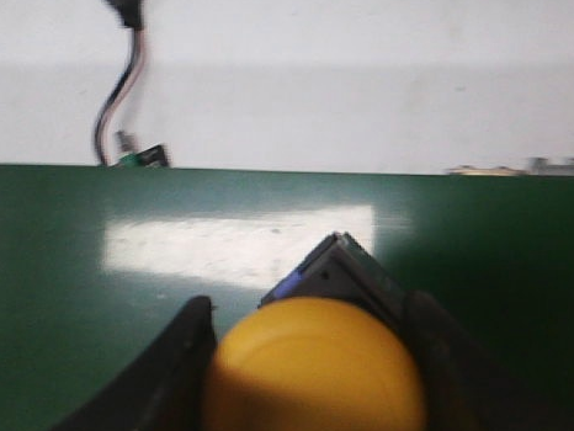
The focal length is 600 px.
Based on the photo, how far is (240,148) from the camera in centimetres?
35.2

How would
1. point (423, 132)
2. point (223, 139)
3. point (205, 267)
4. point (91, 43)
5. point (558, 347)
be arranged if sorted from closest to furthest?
point (558, 347) → point (205, 267) → point (423, 132) → point (223, 139) → point (91, 43)

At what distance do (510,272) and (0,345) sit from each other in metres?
0.235

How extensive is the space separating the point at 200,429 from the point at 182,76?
0.970 ft

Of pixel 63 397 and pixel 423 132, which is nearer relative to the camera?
pixel 63 397

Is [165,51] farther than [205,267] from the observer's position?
Yes

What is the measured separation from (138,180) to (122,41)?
13.0 cm

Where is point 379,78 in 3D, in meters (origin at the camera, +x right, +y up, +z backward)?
(0.053, 0.078, -0.340)

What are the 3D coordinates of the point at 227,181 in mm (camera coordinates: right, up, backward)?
(-28, 16, -281)

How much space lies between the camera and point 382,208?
0.870 ft

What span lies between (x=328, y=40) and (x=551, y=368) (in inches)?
8.27

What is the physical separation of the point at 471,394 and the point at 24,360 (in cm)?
26.3

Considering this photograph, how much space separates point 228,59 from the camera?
1.184 feet

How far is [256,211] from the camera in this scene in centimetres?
27.7

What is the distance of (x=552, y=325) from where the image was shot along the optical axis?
24.8cm

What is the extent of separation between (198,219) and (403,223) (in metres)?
0.093

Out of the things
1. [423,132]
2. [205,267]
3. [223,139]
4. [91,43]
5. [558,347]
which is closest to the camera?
[558,347]

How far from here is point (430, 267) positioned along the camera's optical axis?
259 mm

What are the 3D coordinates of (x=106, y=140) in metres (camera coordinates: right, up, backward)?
(-0.108, 0.045, -0.366)

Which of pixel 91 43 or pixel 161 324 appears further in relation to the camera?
pixel 91 43

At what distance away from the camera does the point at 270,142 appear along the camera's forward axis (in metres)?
0.349

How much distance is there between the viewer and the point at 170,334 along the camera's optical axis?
99mm

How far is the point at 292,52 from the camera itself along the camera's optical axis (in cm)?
35.3
